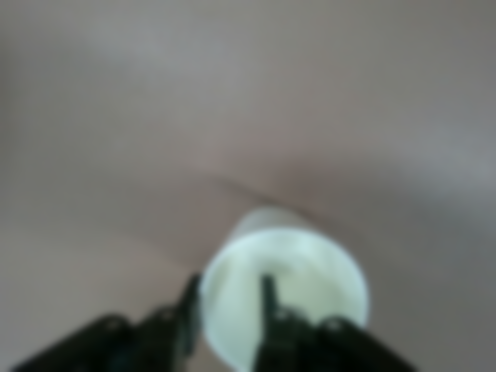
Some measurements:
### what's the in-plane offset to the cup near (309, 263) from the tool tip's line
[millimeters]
Approximately 50 millimeters to the right and 8 millimeters up.

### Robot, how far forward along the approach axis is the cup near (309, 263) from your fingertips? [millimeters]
I'd say 40 millimeters.

